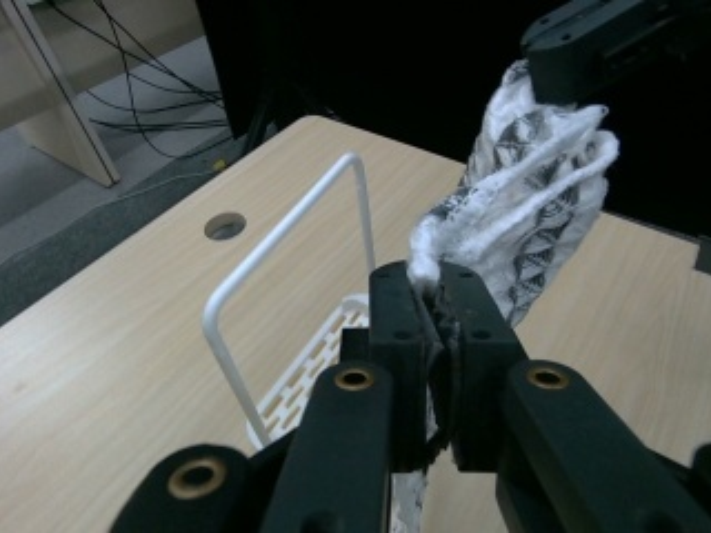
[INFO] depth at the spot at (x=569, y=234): 138 millimeters
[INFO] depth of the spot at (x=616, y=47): 145 millimeters
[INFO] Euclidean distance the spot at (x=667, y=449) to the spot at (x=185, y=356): 409 millimeters
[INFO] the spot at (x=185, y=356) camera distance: 451 millimeters
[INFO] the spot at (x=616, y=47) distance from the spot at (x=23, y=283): 1618 millimeters
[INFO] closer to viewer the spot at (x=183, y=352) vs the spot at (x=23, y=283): the spot at (x=183, y=352)
